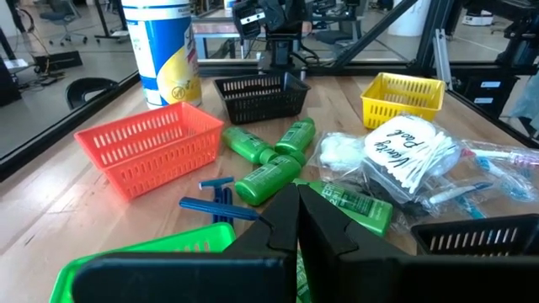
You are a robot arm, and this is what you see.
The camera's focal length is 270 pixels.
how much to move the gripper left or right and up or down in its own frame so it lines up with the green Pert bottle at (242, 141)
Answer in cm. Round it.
To line the gripper up with the green Pert bottle at (242, 141) in its own frame, it should move 5 centimetres left and 6 centimetres down.
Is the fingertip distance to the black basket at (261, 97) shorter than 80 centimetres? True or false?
True
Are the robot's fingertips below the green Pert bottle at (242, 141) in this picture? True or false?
True.
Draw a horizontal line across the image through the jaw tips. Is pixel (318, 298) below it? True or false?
True.
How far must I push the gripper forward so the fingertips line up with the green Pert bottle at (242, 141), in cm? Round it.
Along where the gripper points, the separation between its tips and the green Pert bottle at (242, 141) is 27 centimetres.
